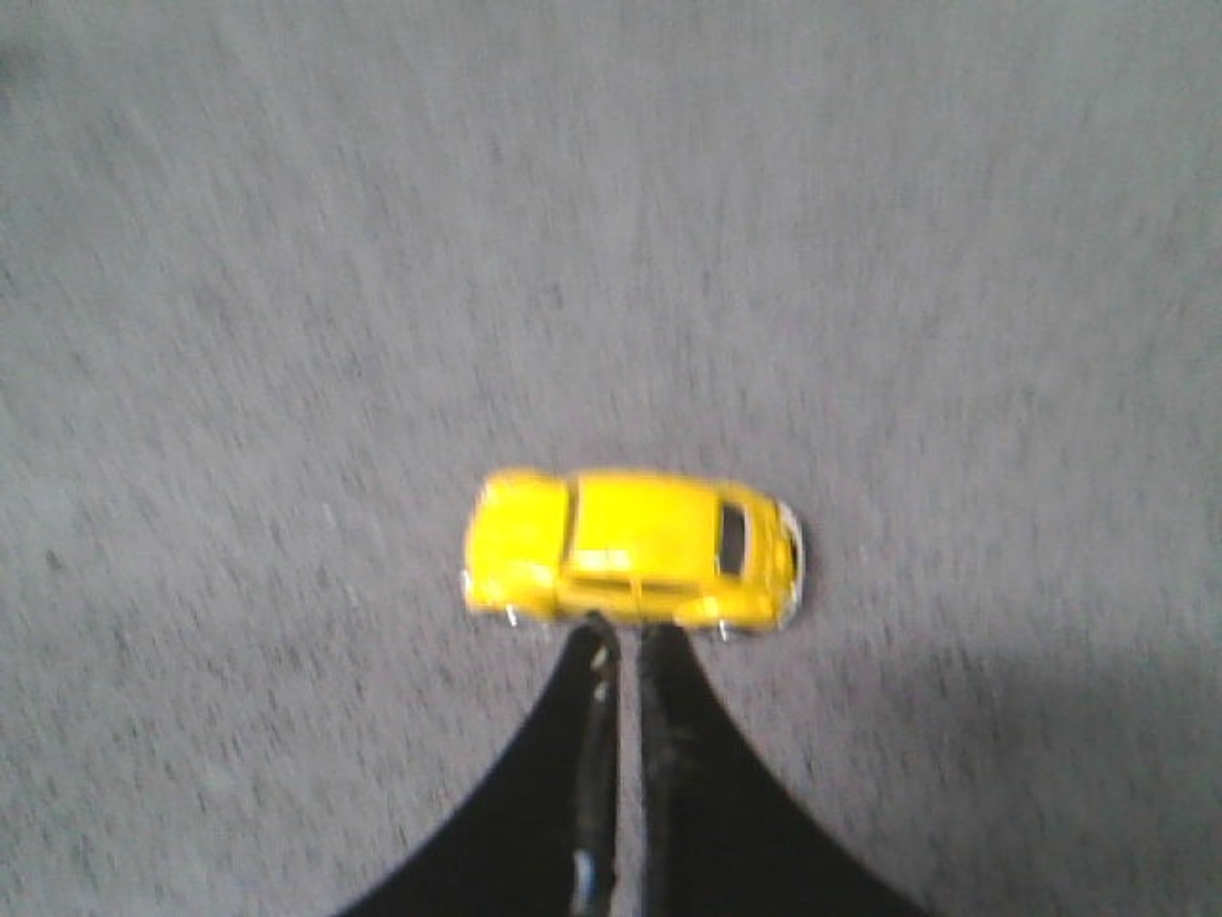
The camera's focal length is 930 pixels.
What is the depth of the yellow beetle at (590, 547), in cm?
30.7
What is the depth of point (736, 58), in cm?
44.7
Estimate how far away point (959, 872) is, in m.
0.271
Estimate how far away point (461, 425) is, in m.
0.357
